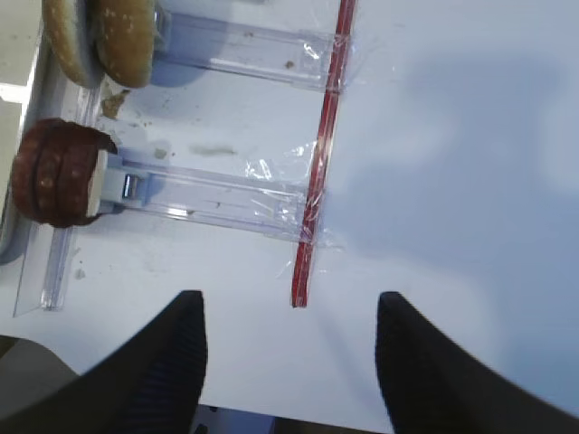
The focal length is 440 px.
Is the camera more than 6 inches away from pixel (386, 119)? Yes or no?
yes
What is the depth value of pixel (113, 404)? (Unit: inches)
2.7 inches
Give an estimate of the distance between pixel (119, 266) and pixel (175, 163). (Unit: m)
0.081 metres
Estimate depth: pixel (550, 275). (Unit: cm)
30.7 centimetres
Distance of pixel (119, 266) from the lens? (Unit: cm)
30.6 centimetres
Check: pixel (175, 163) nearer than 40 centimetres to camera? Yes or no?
yes
